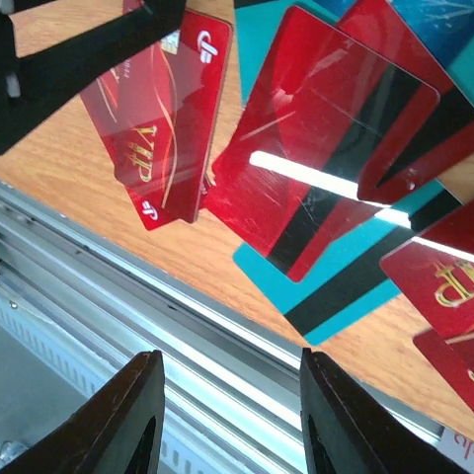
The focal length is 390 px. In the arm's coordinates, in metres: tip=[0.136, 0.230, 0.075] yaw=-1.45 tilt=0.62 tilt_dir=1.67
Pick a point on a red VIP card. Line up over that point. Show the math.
Red VIP card: pixel (332, 108)
Going straight down, the gripper lands at: (336, 262)
Error right in the image ≈ -0.007 m
Error up in the image ≈ 0.055 m
Image right, in the arm's axes = (cos(yaw), sin(yaw)) = (cos(-1.45), sin(-1.45)) = (0.121, -0.993)
Image up, in the arm's axes = (-sin(yaw), cos(yaw)) = (0.993, 0.121)
Move = error right * image right + error up * image up = -0.007 * (0.121, -0.993) + 0.055 * (0.993, 0.121) = (0.054, 0.014) m
Target = tip + move = (0.136, 0.230) + (0.054, 0.014) = (0.190, 0.244) m
Length of the move = sqrt(0.054^2 + 0.014^2) = 0.056 m
Lined up to begin with (within 0.02 m)? 0.056 >= 0.02, so no
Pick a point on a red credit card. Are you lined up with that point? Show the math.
Red credit card: pixel (454, 132)
Going straight down, the gripper lands at: (336, 262)
Error right in the image ≈ 0.028 m
Error up in the image ≈ 0.051 m
Image right, in the arm's axes = (cos(yaw), sin(yaw)) = (cos(-1.45), sin(-1.45)) = (0.121, -0.993)
Image up, in the arm's axes = (-sin(yaw), cos(yaw)) = (0.993, 0.121)
Move = error right * image right + error up * image up = 0.028 * (0.121, -0.993) + 0.051 * (0.993, 0.121) = (0.054, -0.022) m
Target = tip + move = (0.136, 0.230) + (0.054, -0.022) = (0.190, 0.208) m
Length of the move = sqrt(0.054^2 + (-0.022)^2) = 0.058 m
Lined up (within 0.02 m)? 0.058 >= 0.02, so no
